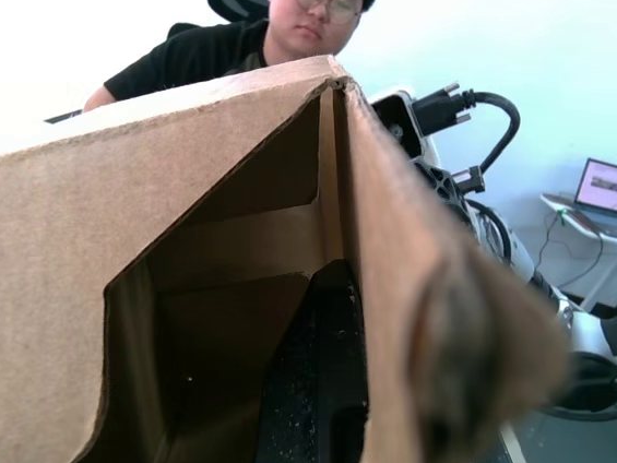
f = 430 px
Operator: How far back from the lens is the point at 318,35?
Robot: It's 863 mm away.
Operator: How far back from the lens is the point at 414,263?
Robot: It's 65 mm away.
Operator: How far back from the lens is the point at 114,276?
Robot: It's 55 mm away.
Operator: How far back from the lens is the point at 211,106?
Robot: It's 58 mm away.
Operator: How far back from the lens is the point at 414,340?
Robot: It's 62 mm away.
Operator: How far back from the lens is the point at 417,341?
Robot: It's 61 mm away.
